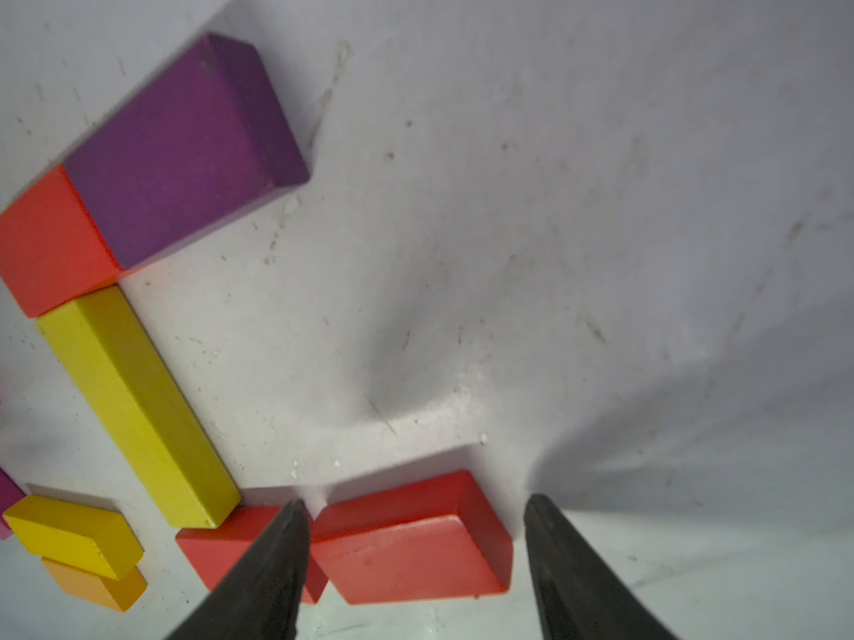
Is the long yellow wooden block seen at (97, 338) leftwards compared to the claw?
Yes

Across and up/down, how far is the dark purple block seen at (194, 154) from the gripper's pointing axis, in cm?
5 centimetres left and 8 centimetres up

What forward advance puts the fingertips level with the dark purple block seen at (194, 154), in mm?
About 21 millimetres

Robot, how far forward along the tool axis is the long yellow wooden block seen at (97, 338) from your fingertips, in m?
About 0.04 metres

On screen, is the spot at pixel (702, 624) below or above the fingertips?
Below

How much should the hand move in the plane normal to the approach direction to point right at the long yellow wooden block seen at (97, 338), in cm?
10 centimetres left and 3 centimetres up

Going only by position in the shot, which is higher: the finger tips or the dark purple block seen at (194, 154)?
The dark purple block seen at (194, 154)

